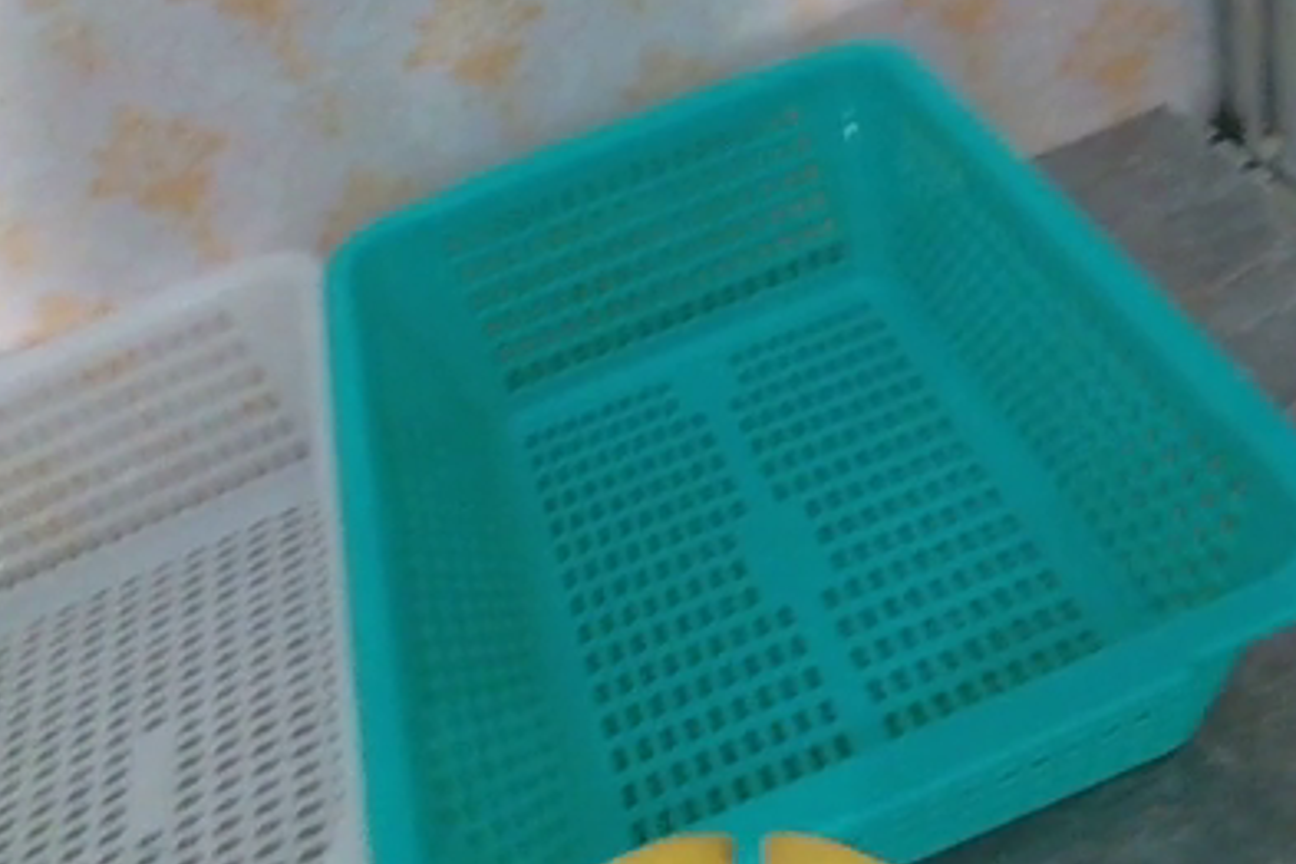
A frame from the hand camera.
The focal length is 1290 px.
Would the teal basket seen at (799,486) be too wide for fingers opened to 14 cm?
Answer:
Yes.
hey, quick one: which side does the white basket seen at (31,816) need to scoot toward to be centred horizontally in the picture?
Answer:
Right.
Horizontally, relative to the teal basket seen at (799,486), is the white basket seen at (31,816) left or right in the picture?
Answer:
Left.
Assuming the teal basket seen at (799,486) stays put, should the white basket seen at (31,816) be carried down or up in the picture to reach it?
Answer:
Up.
